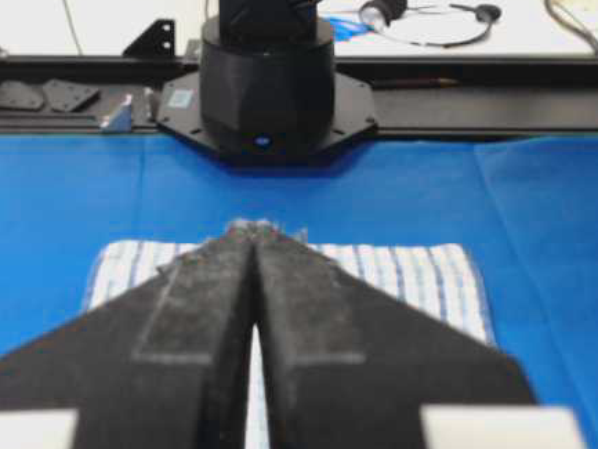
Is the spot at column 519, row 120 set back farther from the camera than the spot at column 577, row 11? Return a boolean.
false
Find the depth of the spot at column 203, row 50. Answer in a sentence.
The distance from the camera to the spot at column 203, row 50 is 0.773m.
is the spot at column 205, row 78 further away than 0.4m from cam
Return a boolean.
true
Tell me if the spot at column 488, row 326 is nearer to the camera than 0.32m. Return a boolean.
false
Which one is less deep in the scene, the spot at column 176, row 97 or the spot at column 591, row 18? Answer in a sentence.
In the depth comparison of the spot at column 176, row 97 and the spot at column 591, row 18, the closer one is the spot at column 176, row 97.
